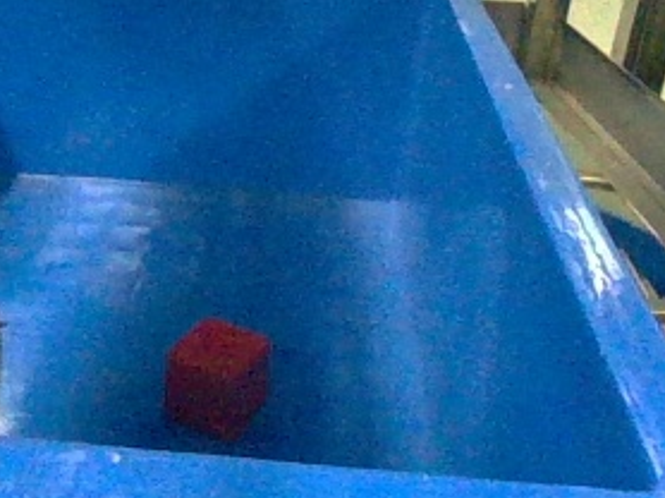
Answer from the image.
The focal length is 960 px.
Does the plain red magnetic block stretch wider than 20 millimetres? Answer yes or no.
Yes
